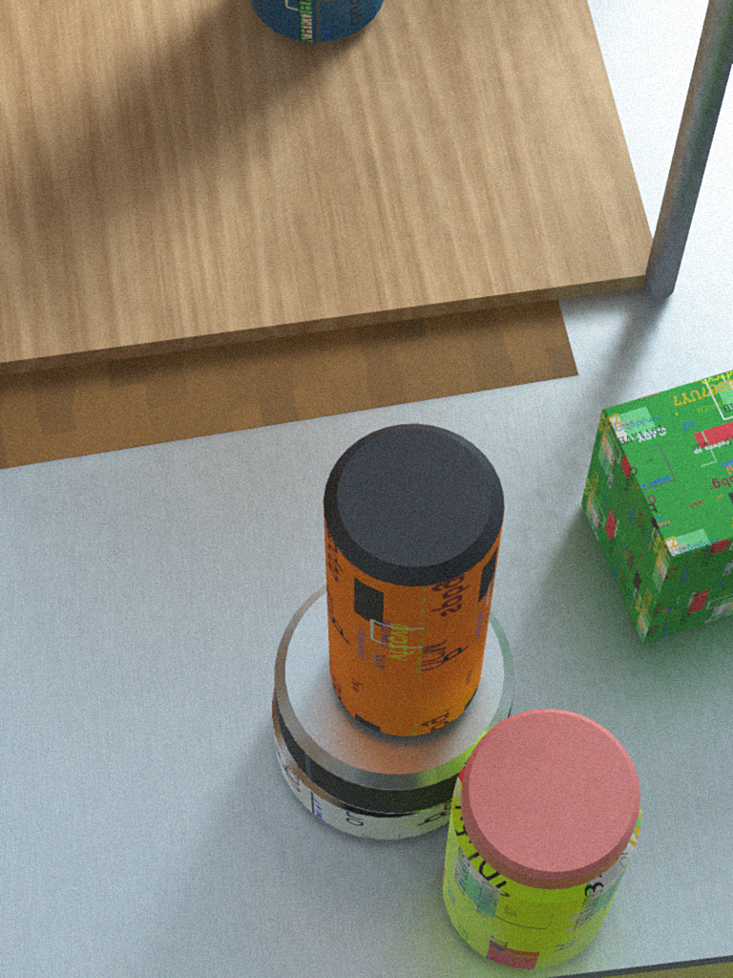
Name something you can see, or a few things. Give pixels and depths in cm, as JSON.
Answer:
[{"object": "jar", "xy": [539, 838], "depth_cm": 61.8}]

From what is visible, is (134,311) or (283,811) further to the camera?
(134,311)

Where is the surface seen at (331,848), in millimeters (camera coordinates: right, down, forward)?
(-13, 134, 733)

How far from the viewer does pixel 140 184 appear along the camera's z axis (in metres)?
0.858

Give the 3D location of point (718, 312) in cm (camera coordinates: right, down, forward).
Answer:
(15.0, -7.5, 84.1)

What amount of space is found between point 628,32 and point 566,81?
0.049 meters

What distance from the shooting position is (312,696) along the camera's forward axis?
68.6cm

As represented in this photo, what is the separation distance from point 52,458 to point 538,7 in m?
0.310

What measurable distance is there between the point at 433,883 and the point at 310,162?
0.323 metres

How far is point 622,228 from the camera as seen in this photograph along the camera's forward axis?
0.848m

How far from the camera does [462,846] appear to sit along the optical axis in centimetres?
63.7

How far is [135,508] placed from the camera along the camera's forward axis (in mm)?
798

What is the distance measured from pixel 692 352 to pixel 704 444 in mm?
118

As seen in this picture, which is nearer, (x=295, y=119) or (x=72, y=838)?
(x=72, y=838)

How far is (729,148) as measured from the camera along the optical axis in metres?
0.881

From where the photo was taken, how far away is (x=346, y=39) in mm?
895

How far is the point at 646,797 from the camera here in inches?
29.24

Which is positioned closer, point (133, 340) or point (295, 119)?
point (133, 340)
